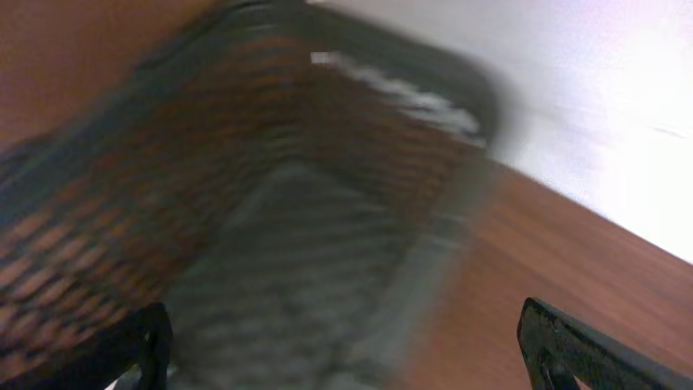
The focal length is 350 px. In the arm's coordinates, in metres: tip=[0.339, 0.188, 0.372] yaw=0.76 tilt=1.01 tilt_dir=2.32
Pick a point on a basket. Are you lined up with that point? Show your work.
Basket: pixel (256, 196)
Where the gripper would land, going straight down: below the picture
Error right in the picture ~ -0.126 m
Error up in the picture ~ 0.252 m
Picture right, in the arm's axes = (cos(yaw), sin(yaw)) = (cos(0.76), sin(0.76)) = (0.725, 0.689)
Picture up, in the arm's axes = (-sin(yaw), cos(yaw)) = (-0.689, 0.725)
Move = error right * picture right + error up * picture up = -0.126 * (0.725, 0.689) + 0.252 * (-0.689, 0.725) = (-0.265, 0.096) m
Target = tip + move = (0.339, 0.188) + (-0.265, 0.096) = (0.074, 0.284) m
Distance to move = sqrt((-0.265)**2 + 0.096**2) = 0.282 m
Lined up (within 0.02 m)? 0.282 >= 0.02, so no
